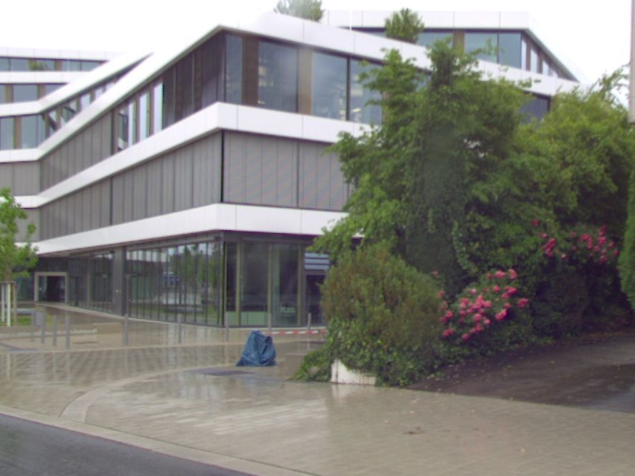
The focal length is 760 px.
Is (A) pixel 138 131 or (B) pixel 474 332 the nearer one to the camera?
(B) pixel 474 332

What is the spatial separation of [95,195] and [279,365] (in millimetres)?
40023

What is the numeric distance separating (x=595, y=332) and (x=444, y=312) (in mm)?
5739

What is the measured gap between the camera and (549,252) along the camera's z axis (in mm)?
13506

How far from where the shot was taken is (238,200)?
33543 millimetres

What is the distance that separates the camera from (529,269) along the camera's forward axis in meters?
13.4

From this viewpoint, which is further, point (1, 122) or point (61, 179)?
point (1, 122)

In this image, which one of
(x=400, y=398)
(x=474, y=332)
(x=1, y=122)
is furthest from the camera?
(x=1, y=122)

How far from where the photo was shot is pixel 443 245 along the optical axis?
12.6m

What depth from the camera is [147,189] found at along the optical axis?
42542mm

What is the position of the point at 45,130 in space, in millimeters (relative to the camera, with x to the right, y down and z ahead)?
(-24354, -9300, 71463)

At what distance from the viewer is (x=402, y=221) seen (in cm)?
1337

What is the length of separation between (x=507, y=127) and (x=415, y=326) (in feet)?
16.7

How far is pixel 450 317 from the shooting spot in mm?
12072

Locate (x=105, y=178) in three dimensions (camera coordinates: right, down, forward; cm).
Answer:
(-1328, -357, 4936)

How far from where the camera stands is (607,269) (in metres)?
16.3

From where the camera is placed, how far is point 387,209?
13.4 meters

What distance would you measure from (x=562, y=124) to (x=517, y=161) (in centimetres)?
431

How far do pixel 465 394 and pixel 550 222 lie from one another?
16.1 ft

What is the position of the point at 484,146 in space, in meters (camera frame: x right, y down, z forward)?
(3.23, -1.69, 14.45)

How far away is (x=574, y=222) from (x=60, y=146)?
5378cm

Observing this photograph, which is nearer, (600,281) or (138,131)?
(600,281)

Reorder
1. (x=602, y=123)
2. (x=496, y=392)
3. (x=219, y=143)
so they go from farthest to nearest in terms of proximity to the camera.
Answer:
(x=219, y=143) → (x=602, y=123) → (x=496, y=392)
